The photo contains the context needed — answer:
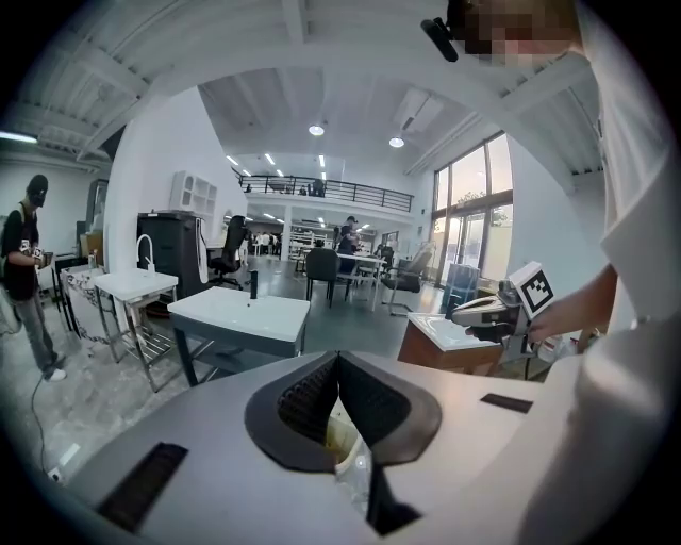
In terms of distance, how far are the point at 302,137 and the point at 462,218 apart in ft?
19.840

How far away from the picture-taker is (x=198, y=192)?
85.00 inches

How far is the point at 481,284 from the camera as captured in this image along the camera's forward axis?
289.2 cm

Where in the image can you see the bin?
(343, 442)

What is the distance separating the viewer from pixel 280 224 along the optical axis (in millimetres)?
6426

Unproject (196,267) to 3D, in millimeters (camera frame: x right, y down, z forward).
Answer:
(-1492, -58, 1374)

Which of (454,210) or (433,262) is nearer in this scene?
(454,210)

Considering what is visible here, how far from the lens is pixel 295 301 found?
95.5cm

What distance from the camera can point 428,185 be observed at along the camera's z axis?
540.0 cm

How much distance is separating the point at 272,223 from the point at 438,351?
7080 mm

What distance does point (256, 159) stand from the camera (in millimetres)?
5321

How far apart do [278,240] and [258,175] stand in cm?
310.4

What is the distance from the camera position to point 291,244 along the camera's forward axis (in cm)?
615.4

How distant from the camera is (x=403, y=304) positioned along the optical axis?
8.614 ft

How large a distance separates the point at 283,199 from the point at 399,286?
5.631 m

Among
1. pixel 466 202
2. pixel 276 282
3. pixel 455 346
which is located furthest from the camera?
pixel 466 202

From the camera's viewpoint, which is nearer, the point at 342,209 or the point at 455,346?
the point at 455,346

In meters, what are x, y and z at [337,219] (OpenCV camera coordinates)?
(0.006, -2.242, 6.523)
